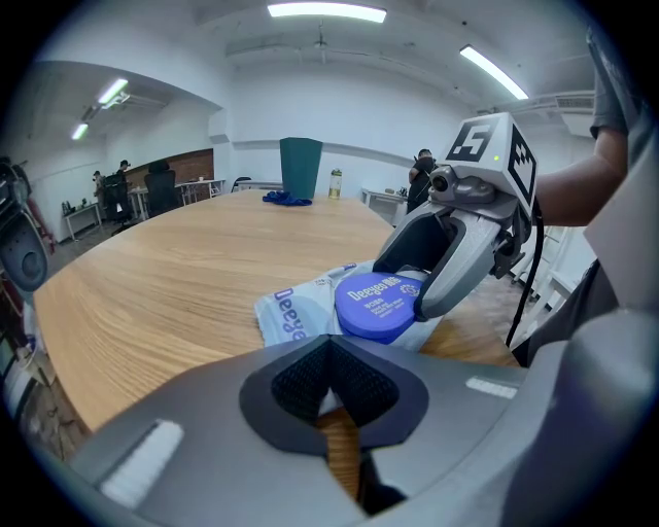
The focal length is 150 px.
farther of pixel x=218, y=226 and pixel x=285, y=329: pixel x=218, y=226
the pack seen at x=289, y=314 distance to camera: 11.9 cm
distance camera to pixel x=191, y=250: 21.0 cm
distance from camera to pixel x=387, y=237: 38.0 cm
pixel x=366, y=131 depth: 219.4 cm
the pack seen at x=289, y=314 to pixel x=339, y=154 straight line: 302.3 cm
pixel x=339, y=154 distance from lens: 245.3 cm
